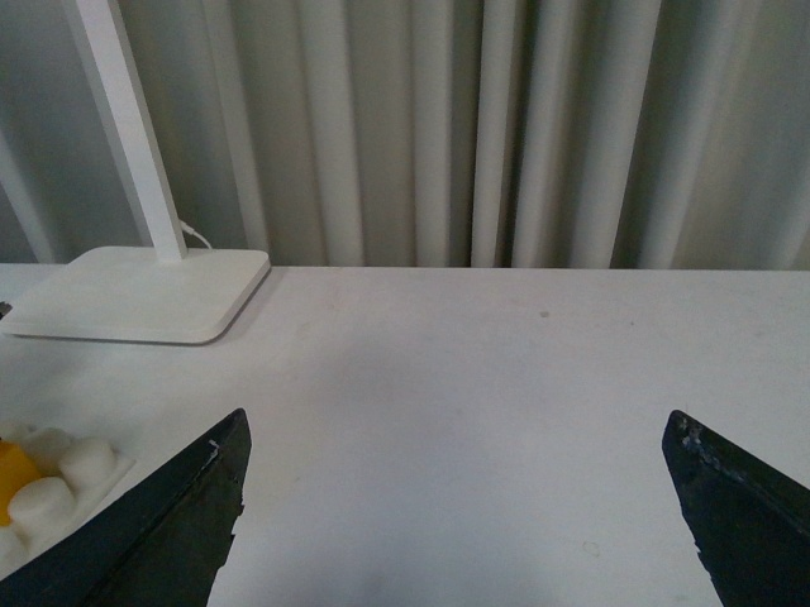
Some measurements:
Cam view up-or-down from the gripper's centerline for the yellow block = Down
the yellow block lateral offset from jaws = Left 8 inches
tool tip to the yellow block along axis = 4 inches
